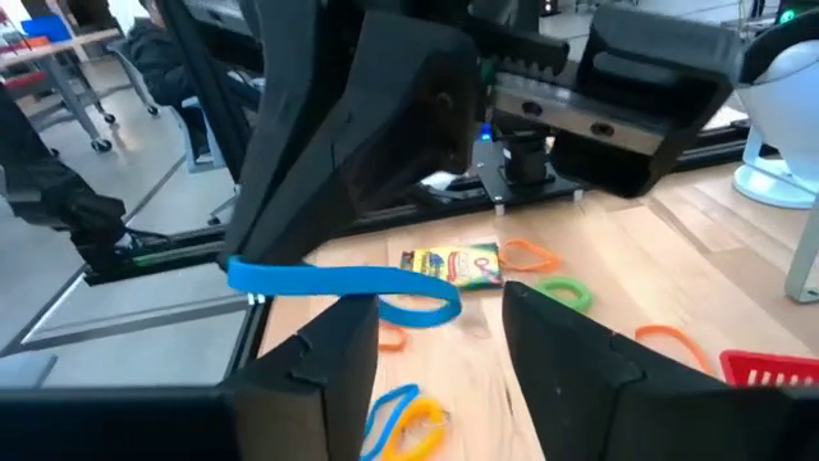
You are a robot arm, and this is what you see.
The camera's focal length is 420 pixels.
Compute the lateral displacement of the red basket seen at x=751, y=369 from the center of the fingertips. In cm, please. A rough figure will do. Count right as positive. 21
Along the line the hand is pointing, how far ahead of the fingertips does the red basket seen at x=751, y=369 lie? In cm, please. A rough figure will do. 12
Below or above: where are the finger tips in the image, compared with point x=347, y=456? above
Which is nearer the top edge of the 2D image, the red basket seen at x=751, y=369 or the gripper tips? the gripper tips
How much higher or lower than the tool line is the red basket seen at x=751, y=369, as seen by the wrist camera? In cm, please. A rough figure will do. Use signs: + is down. 13
